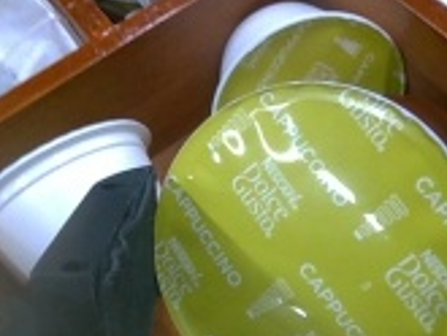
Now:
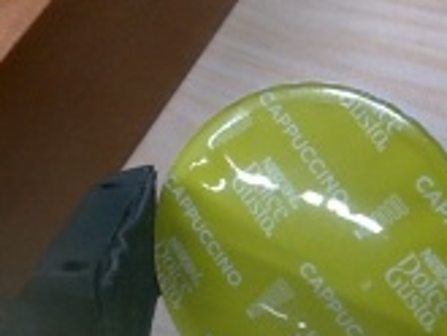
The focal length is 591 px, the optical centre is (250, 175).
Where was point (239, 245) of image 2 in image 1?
moved
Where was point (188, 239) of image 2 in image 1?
moved
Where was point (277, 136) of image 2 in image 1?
moved
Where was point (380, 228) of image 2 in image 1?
moved
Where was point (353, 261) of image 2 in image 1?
moved
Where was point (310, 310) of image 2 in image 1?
moved
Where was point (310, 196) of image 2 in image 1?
moved
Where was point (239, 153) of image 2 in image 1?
moved
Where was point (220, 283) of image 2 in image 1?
moved
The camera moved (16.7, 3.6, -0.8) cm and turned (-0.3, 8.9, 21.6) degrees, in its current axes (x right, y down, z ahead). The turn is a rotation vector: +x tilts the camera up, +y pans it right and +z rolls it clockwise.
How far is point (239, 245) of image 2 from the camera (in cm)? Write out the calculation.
Same point in image 1: it moved, so can't triangulate
Depth ≈ 8.6 cm
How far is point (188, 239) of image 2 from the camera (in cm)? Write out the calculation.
Same point in image 1: it moved, so can't triangulate
Depth ≈ 8.9 cm
